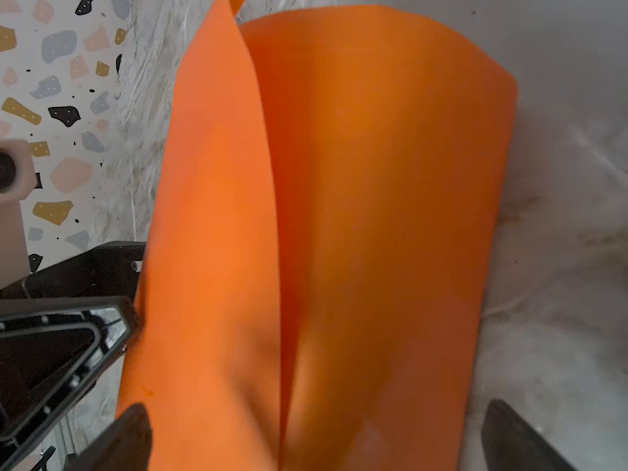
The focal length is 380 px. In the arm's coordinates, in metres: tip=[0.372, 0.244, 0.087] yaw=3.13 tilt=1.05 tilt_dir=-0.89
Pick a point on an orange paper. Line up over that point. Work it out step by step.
Orange paper: at (300, 361)
Spot straight below the gripper: (319, 422)
Gap right in the picture ~ 0.000 m
Gap up in the picture ~ 0.013 m
Picture right, in the arm's axes = (cos(yaw), sin(yaw)) = (cos(3.13), sin(3.13)) = (-1.000, 0.012)
Picture up, in the arm's axes = (-sin(yaw), cos(yaw)) = (-0.012, -1.000)
Move = gap right * picture right + gap up * picture up = 0.000 * (-1.000, 0.012) + 0.013 * (-0.012, -1.000) = (0.000, -0.013) m
Goal = tip + move = (0.372, 0.244) + (0.000, -0.013) = (0.372, 0.231) m
Distance to move = sqrt(0.000**2 + (-0.013)**2) = 0.013 m
Lined up to begin with (within 0.02 m)? 0.013 < 0.02, so yes
